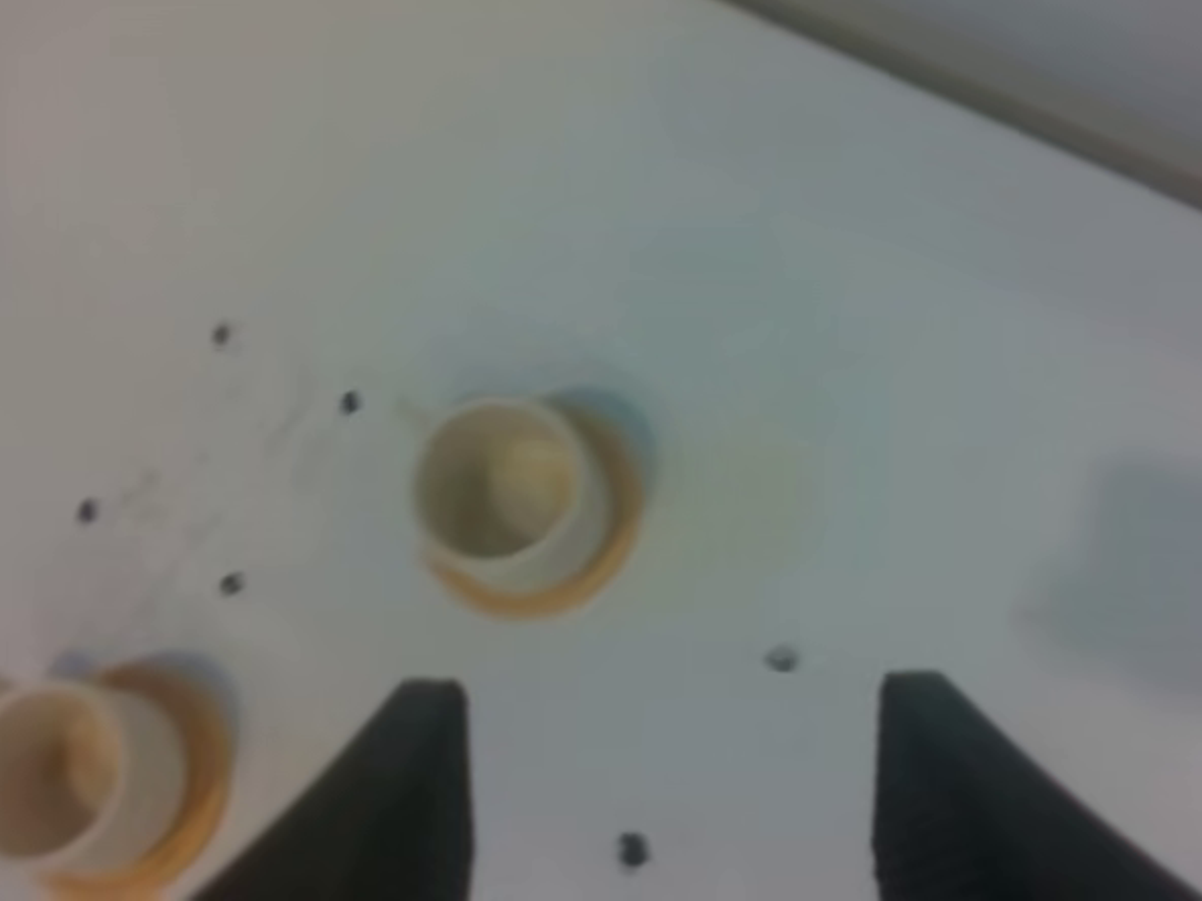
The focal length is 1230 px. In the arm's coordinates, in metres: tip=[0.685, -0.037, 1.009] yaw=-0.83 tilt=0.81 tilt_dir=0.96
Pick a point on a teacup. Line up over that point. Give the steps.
Teacup: at (504, 486)
Spot straight below the gripper: (812, 854)
Offset right in the picture ≈ -0.091 m
Offset up in the picture ≈ 0.112 m
Picture right, in the arm's axes = (cos(yaw), sin(yaw)) = (cos(-0.83), sin(-0.83)) = (0.675, -0.738)
Picture up, in the arm's axes = (-sin(yaw), cos(yaw)) = (0.738, 0.675)
Move = offset right × picture right + offset up × picture up = -0.091 × (0.675, -0.738) + 0.112 × (0.738, 0.675) = (0.021, 0.143) m
Target = tip + move = (0.685, -0.037) + (0.021, 0.143) = (0.706, 0.106) m
Distance to move = √(0.021² + 0.143²) = 0.145 m
Already lined up (within 0.02 m)? 0.145 ≥ 0.02, so no
